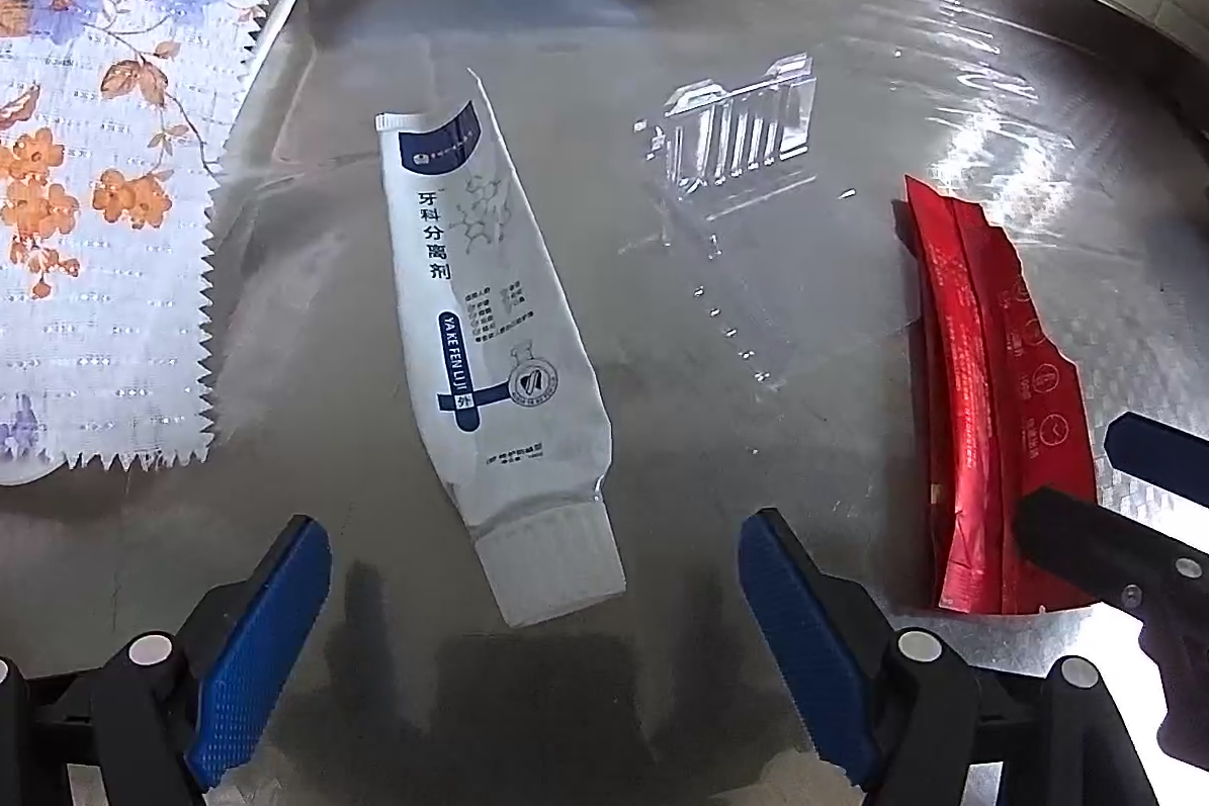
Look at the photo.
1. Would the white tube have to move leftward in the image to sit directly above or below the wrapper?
no
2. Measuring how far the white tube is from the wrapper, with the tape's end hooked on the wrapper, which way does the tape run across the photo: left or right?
left
